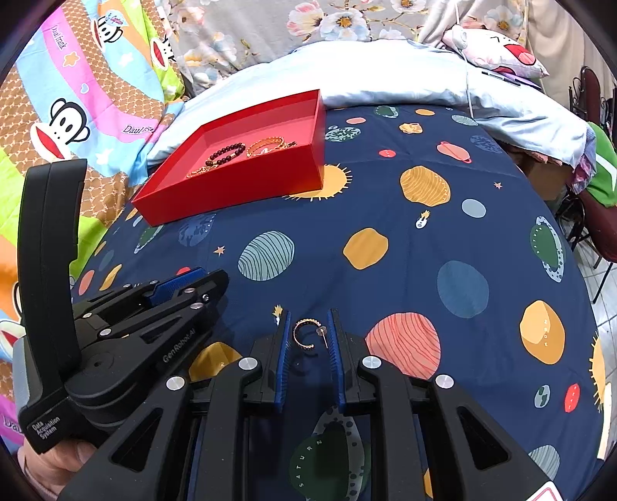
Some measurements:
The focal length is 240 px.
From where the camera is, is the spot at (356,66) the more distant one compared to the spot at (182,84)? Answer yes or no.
No.

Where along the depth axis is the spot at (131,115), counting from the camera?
48.0 centimeters.

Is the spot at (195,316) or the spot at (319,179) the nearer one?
The spot at (195,316).

